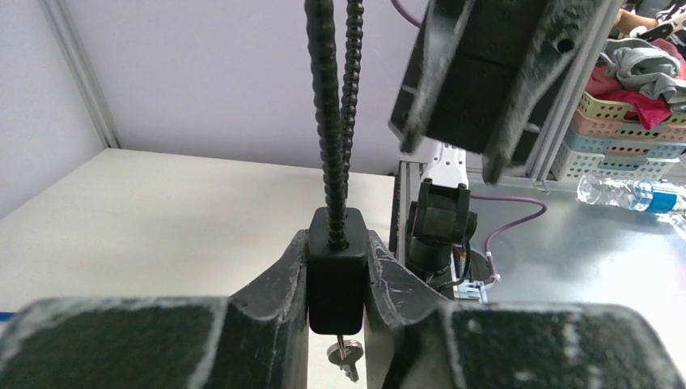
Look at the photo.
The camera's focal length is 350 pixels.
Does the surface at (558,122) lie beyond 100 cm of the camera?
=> nope
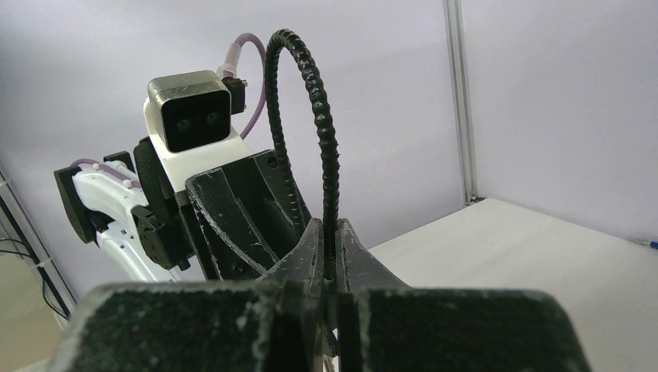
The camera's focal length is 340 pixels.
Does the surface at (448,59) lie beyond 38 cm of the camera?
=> yep
